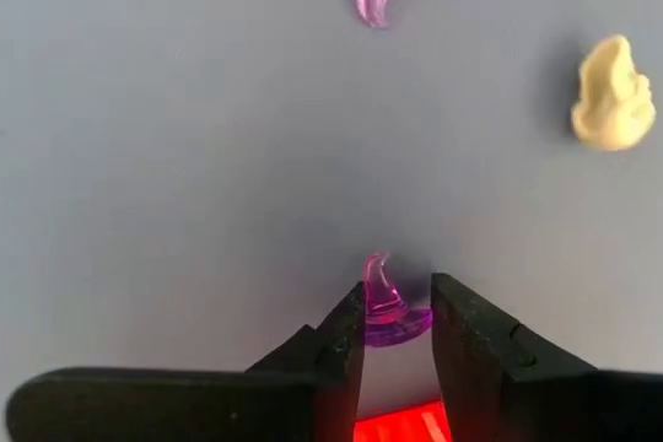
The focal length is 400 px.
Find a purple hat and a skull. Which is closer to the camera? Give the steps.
Purple hat: pixel (387, 306), depth: about 10.8 cm
Skull: pixel (614, 93), depth: about 8.6 cm
Compare the depths: 8.6 < 10.8
Closer to the camera: skull
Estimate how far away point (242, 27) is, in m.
0.081
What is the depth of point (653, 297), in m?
0.124
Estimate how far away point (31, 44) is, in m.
0.077
